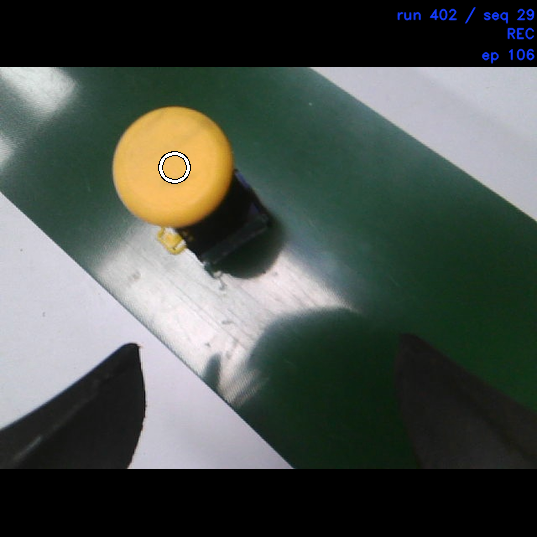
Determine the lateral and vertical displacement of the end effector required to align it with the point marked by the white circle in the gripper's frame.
Left 0.027 m; up 0.055 m.

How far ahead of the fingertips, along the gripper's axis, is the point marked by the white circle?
0.017 m.

